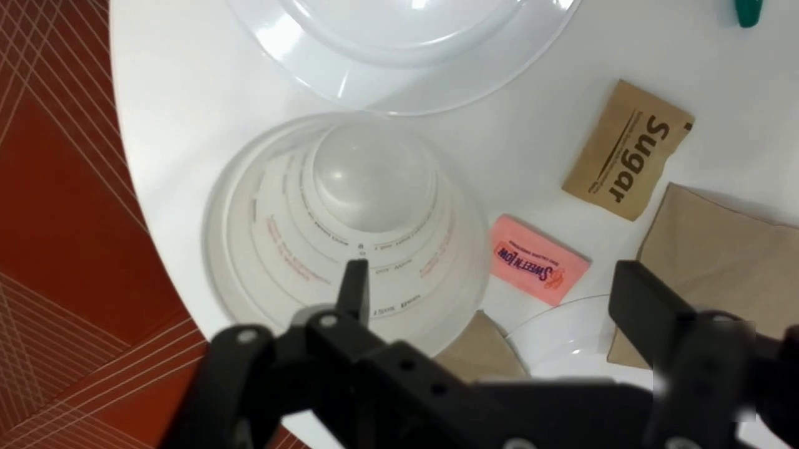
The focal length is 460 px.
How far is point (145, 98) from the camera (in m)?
0.24
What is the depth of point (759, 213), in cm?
25.8
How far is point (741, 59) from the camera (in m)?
0.23
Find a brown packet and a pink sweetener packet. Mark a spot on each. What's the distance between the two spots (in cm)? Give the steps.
Brown packet: pixel (639, 133), depth ~ 23.8 cm
Pink sweetener packet: pixel (534, 264), depth ~ 26.4 cm
Difference in the image plane ~ 8.5 cm
Depth difference = 26.4 - 23.8 = 2.6 cm
Straight-line distance = sqrt(difference in the image plane**2 + depth difference**2) = sqrt(8.5**2 + 2.6**2) = 8.9 cm
